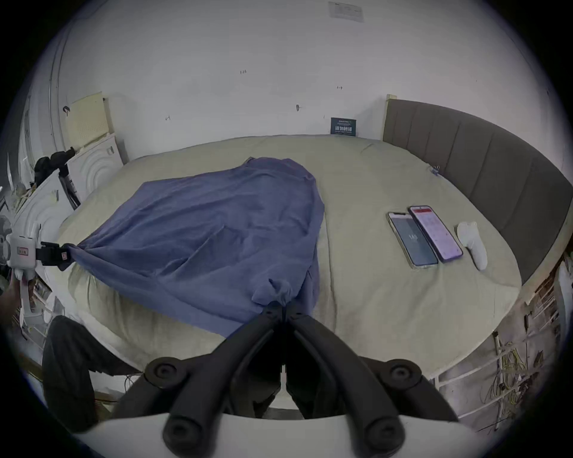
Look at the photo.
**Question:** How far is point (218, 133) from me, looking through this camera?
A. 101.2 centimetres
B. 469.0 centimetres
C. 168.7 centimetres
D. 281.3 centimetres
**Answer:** A

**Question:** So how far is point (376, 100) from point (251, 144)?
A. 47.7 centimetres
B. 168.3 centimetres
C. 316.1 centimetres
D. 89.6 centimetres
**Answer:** D

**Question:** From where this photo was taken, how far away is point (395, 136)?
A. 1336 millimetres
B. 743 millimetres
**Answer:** B

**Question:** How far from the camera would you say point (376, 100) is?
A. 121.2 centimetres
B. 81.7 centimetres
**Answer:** B

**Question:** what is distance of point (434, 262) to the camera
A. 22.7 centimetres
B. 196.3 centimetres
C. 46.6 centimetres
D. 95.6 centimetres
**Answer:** A

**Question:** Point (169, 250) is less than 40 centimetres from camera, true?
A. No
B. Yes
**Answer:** B

